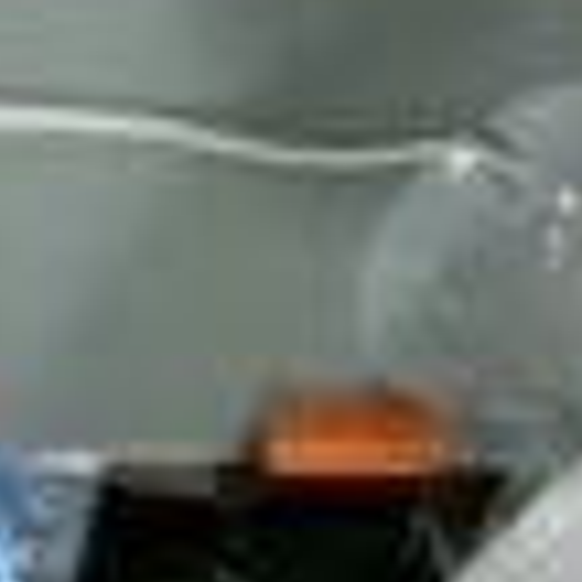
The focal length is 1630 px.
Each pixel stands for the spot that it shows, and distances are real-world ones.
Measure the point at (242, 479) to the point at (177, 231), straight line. 102 millimeters or so.
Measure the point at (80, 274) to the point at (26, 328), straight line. 23 millimeters or so.
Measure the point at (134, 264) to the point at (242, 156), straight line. 45 millimeters or so.
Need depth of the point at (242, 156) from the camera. Looks like 436 millimeters.
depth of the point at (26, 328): Its depth is about 457 millimeters.
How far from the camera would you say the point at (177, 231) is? 451 millimeters or so.
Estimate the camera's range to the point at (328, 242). Roughly 467 millimeters from the viewpoint.
